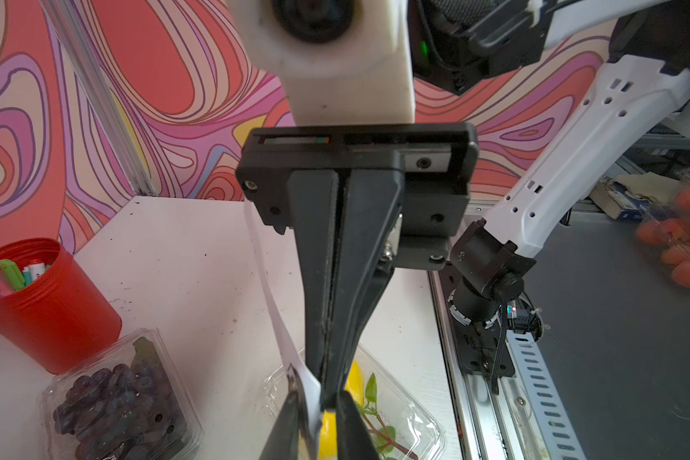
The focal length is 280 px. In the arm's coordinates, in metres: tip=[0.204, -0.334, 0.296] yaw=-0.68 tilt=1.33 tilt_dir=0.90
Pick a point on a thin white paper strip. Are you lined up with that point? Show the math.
Thin white paper strip: at (307, 390)
Spot straight below the gripper: (317, 407)
Gap right in the image ~ -0.003 m
Gap up in the image ~ 0.000 m
Image right, in the arm's axes = (cos(yaw), sin(yaw)) = (cos(-0.68), sin(-0.68)) = (0.778, -0.629)
Image up, in the arm's axes = (-sin(yaw), cos(yaw)) = (0.629, 0.778)
Move = gap right * image right + gap up * image up = -0.003 * (0.778, -0.629) + 0.000 * (0.629, 0.778) = (-0.002, 0.002) m
Goal = tip + move = (0.204, -0.334) + (-0.002, 0.002) = (0.202, -0.332) m
Length of the move = sqrt((-0.002)**2 + 0.002**2) = 0.003 m
Lined up (within 0.02 m)? 0.003 < 0.02, so yes
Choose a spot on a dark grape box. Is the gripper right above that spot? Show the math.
Dark grape box: at (173, 393)
Spot straight below the gripper: (317, 407)
Gap right in the image ~ -0.171 m
Gap up in the image ~ 0.106 m
Image right, in the arm's axes = (cos(yaw), sin(yaw)) = (cos(-0.68), sin(-0.68)) = (0.778, -0.629)
Image up, in the arm's axes = (-sin(yaw), cos(yaw)) = (0.629, 0.778)
Move = gap right * image right + gap up * image up = -0.171 * (0.778, -0.629) + 0.106 * (0.629, 0.778) = (-0.066, 0.190) m
Goal = tip + move = (0.204, -0.334) + (-0.066, 0.190) = (0.138, -0.144) m
Length of the move = sqrt((-0.066)**2 + 0.190**2) = 0.201 m
Lined up (within 0.02 m)? 0.201 >= 0.02, so no
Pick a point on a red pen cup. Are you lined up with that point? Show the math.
Red pen cup: at (42, 315)
Spot straight below the gripper: (317, 407)
Gap right in the image ~ -0.342 m
Gap up in the image ~ 0.173 m
Image right, in the arm's axes = (cos(yaw), sin(yaw)) = (cos(-0.68), sin(-0.68)) = (0.778, -0.629)
Image up, in the arm's axes = (-sin(yaw), cos(yaw)) = (0.629, 0.778)
Move = gap right * image right + gap up * image up = -0.342 * (0.778, -0.629) + 0.173 * (0.629, 0.778) = (-0.157, 0.350) m
Goal = tip + move = (0.204, -0.334) + (-0.157, 0.350) = (0.047, 0.016) m
Length of the move = sqrt((-0.157)**2 + 0.350**2) = 0.384 m
Lined up (within 0.02 m)? 0.384 >= 0.02, so no
